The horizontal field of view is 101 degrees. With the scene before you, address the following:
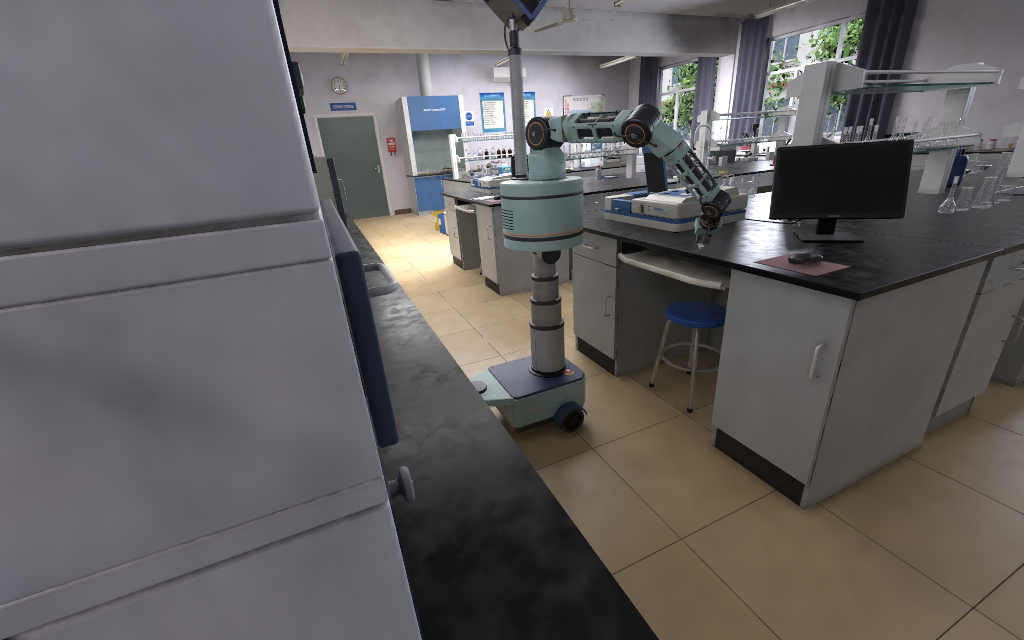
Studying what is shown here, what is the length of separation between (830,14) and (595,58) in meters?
5.01

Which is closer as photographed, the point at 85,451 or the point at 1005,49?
the point at 85,451

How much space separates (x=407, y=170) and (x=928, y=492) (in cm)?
937.0

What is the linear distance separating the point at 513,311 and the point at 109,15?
130.48 inches

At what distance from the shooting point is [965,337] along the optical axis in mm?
1574

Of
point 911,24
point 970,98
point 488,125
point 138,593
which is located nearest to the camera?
point 138,593

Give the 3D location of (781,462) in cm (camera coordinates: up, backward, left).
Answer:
(-50.5, -149.8, -95.6)

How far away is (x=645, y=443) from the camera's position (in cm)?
186.0

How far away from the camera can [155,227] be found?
0.18 m

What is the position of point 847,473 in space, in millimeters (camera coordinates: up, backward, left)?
(-556, -1531, -1216)

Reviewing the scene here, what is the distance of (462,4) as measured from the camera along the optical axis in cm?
601.3

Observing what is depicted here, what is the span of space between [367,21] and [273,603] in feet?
23.00

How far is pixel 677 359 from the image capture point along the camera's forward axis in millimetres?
2536

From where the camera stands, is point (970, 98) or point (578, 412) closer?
point (578, 412)

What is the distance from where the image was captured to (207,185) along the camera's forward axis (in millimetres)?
180

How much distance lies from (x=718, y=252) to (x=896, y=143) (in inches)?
28.64

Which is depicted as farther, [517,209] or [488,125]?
[488,125]

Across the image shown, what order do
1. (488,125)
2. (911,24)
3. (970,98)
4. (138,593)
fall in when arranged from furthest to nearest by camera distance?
(488,125)
(911,24)
(970,98)
(138,593)

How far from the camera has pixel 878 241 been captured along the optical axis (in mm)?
1604

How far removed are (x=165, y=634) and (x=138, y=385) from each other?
0.15 m

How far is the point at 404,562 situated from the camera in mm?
315

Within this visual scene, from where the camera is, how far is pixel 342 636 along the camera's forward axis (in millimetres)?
288

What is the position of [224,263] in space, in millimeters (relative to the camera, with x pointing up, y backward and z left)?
(26, -191, 130)
